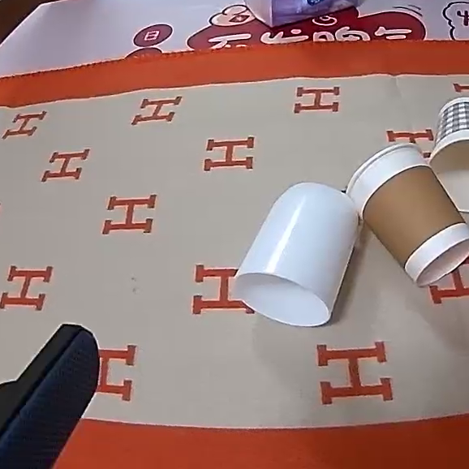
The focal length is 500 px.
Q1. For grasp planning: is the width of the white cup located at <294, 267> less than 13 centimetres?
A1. Yes

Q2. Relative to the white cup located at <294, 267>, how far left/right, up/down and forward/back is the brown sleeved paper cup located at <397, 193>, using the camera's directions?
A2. Right 7.0 centimetres, up 4.6 centimetres, forward 2.8 centimetres

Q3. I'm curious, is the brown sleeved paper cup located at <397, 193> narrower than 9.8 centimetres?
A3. Yes

